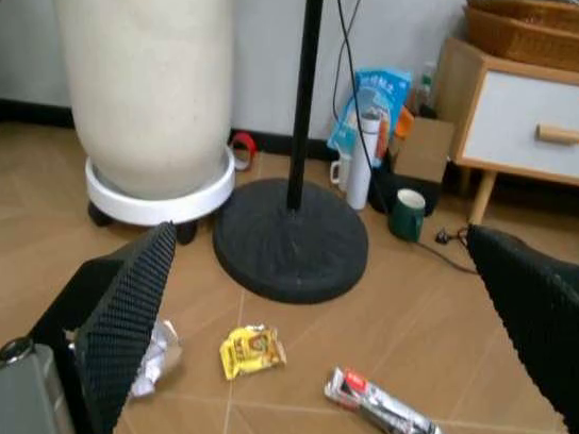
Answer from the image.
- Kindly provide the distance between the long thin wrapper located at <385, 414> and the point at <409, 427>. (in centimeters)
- 4.1 cm
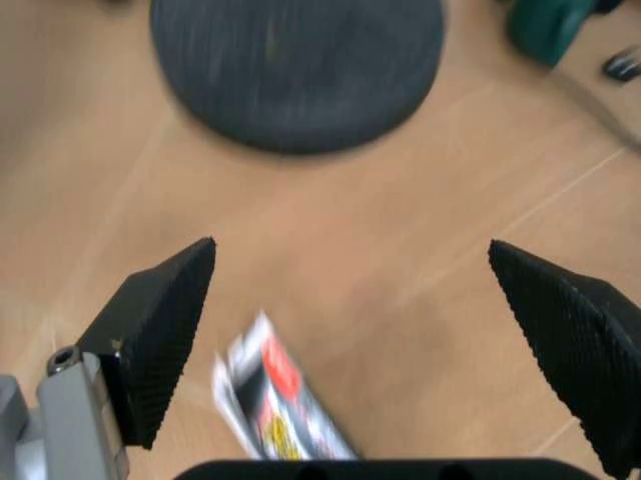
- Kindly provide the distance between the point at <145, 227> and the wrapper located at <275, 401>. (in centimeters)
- 21.5 cm
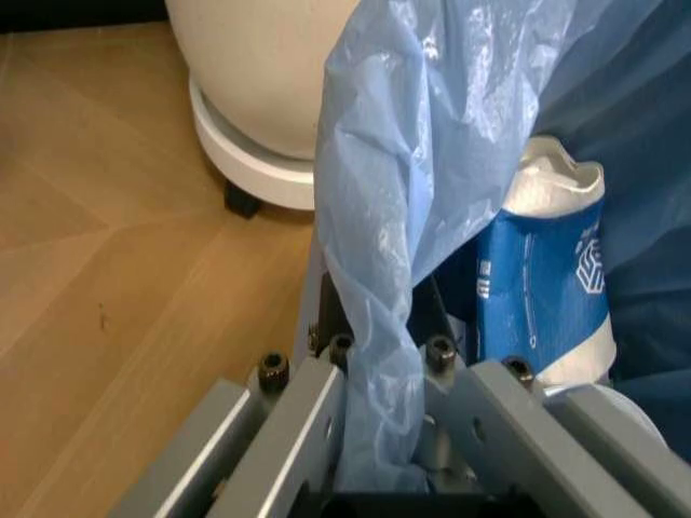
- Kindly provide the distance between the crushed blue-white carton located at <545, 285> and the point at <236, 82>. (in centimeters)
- 36.8 cm
